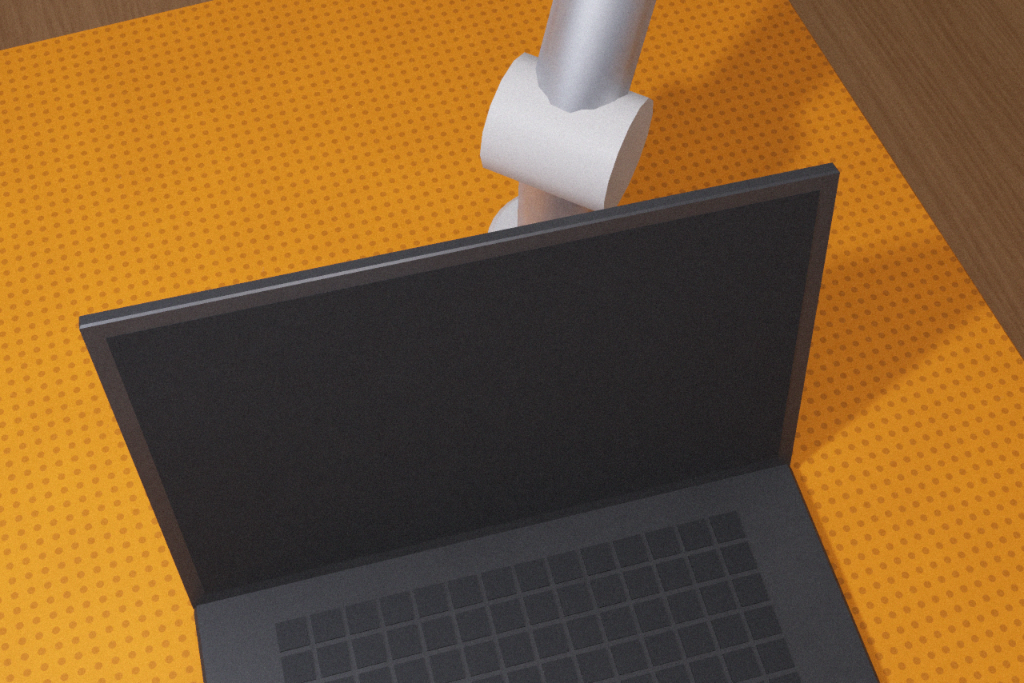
[INFO] the surface at (290, 81) z distance from camera: 35.1 in
[INFO] the surface at (372, 581) observed depth: 27.1 in
[INFO] est. distance the surface at (186, 505) to the surface at (458, 661): 6.5 in
[INFO] camera range to the surface at (182, 519): 24.8 in
[INFO] the surface at (458, 661) camera distance: 26.2 in
